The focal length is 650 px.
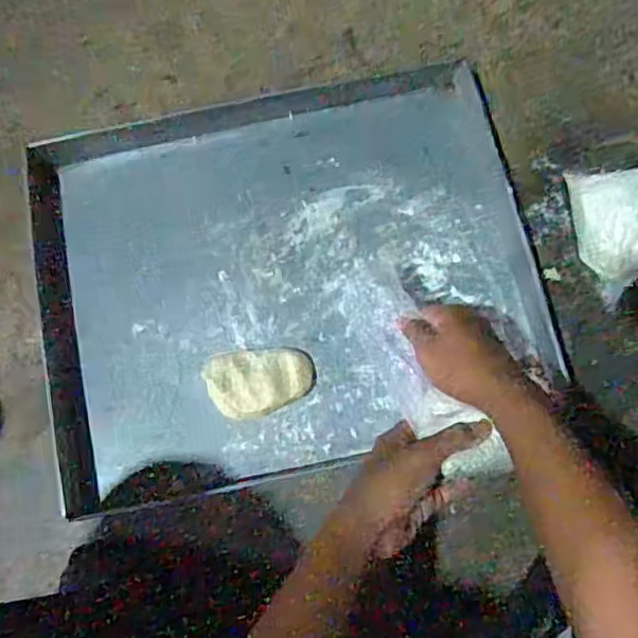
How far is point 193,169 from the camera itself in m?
0.726

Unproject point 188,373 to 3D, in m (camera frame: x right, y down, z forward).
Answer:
(-0.136, 0.057, 0.671)

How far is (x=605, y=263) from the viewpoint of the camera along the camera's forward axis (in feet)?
2.218

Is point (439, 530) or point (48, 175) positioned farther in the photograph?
point (48, 175)

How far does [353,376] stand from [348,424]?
0.161ft

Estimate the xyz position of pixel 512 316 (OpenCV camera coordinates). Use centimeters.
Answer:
(19.7, -0.3, 67.1)

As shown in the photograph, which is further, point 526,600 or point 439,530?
point 439,530

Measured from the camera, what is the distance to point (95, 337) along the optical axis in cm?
67.7

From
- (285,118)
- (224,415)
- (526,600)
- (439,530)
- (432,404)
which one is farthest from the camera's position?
(285,118)

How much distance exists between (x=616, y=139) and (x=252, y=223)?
411 mm

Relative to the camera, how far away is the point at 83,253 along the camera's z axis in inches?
27.21

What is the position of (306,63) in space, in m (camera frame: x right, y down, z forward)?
(-0.015, -0.306, 0.776)

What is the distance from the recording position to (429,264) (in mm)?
703

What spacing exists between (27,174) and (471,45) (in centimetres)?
52.8

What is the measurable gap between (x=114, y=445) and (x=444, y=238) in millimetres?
407

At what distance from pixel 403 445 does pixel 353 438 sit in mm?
131

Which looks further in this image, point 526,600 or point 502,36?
point 502,36

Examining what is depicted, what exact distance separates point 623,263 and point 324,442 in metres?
0.351

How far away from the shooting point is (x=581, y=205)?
689mm

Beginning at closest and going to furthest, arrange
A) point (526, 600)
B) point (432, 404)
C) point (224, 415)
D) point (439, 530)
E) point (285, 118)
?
point (526, 600)
point (439, 530)
point (432, 404)
point (224, 415)
point (285, 118)

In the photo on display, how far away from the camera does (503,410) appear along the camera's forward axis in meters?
0.464

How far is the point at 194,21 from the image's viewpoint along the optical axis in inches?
30.65

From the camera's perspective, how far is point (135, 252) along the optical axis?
700 mm
